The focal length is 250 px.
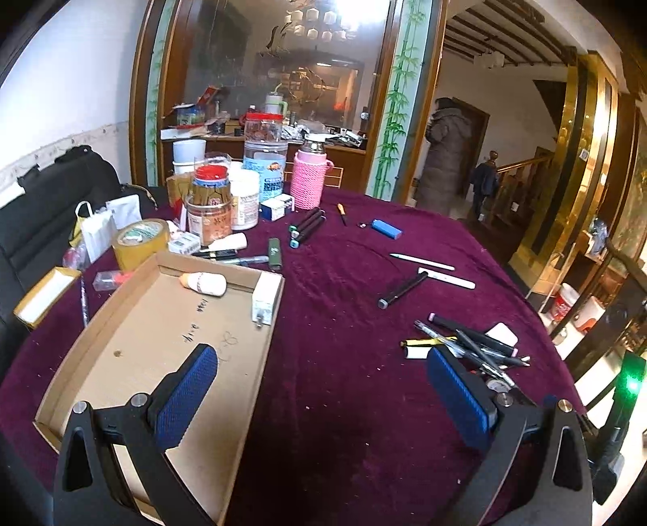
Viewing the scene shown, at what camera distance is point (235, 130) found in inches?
45.47

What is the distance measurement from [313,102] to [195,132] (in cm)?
69.6

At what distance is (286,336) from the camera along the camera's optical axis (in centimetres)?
28.6

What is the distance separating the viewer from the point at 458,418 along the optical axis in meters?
0.071

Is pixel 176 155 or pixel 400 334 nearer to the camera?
pixel 400 334

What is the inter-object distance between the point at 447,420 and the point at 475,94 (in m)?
5.560

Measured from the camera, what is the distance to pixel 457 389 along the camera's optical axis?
0.075 meters

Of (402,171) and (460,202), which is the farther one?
(460,202)

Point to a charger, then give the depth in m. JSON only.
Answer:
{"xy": [264, 299], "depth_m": 0.270}

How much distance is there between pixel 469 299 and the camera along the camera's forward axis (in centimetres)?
41.0

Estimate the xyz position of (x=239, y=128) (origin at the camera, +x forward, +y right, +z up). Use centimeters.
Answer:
(115.0, -45.1, 79.2)

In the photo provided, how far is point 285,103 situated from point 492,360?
1487mm

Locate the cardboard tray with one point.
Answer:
(100,323)

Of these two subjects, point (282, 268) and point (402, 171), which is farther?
point (402, 171)

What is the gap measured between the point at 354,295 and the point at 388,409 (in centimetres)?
18.4

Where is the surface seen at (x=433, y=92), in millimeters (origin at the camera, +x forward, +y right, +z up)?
(975, 596, 964)

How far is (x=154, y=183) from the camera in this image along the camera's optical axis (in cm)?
136.7

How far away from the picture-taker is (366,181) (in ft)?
4.255

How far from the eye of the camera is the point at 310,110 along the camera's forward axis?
1203 millimetres

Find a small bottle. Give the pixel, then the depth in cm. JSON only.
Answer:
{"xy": [204, 283], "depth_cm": 29.9}
